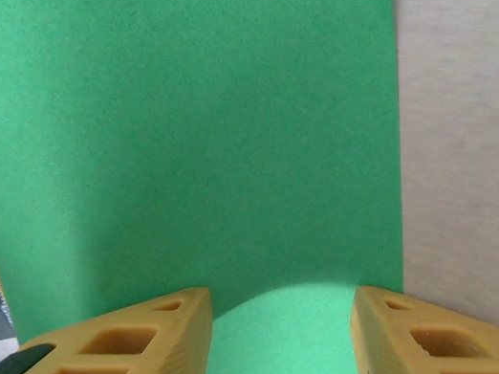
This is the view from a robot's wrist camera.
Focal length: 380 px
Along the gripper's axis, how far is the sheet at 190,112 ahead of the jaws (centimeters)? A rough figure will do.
1 cm.
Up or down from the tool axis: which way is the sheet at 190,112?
Up.
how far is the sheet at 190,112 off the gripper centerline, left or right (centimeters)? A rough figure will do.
2 cm to the left.
